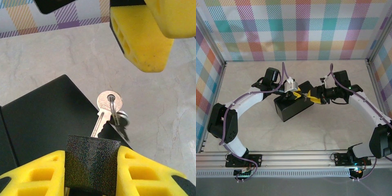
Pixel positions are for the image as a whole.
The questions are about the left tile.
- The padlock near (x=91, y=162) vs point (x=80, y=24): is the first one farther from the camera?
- No.
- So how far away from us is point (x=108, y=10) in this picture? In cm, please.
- 60.8 centimetres.
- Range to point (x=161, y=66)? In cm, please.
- 11.3 centimetres.
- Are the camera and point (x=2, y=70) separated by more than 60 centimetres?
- No.
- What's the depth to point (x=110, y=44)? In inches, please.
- 19.0 inches.
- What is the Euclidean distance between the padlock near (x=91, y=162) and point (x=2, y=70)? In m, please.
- 0.493 metres.
